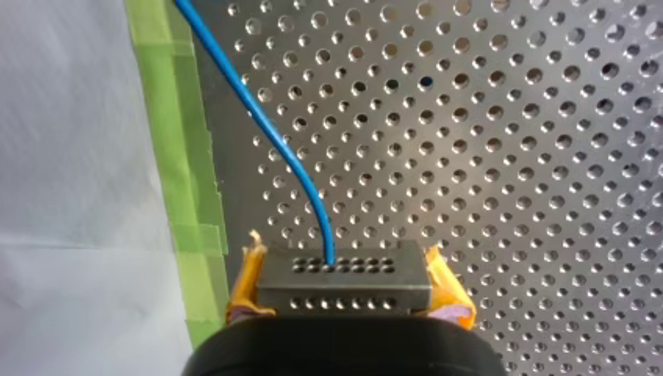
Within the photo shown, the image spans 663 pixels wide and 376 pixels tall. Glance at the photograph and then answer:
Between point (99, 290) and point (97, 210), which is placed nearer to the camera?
point (97, 210)

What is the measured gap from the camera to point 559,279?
12.87 inches

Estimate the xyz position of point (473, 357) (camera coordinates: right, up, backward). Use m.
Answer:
(0.023, -0.026, -0.077)

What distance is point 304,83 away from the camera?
292mm

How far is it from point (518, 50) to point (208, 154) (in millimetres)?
205

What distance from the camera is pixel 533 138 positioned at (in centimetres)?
28.9

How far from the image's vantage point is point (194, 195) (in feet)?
1.114

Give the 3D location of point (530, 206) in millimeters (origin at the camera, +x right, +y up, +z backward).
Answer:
(128, -3, -306)

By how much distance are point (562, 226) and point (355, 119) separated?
0.152m

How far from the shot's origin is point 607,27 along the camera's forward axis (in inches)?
10.01

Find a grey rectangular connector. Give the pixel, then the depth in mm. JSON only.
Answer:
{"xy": [344, 292], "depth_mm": 108}

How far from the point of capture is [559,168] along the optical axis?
29.6cm

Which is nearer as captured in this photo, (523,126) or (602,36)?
(602,36)

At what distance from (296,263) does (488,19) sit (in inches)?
8.13

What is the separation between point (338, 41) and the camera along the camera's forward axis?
27.9 centimetres

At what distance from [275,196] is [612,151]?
0.214m

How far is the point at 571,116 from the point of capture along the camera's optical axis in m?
0.278

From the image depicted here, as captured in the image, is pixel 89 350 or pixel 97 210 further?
pixel 89 350

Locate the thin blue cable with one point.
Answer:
(288, 149)
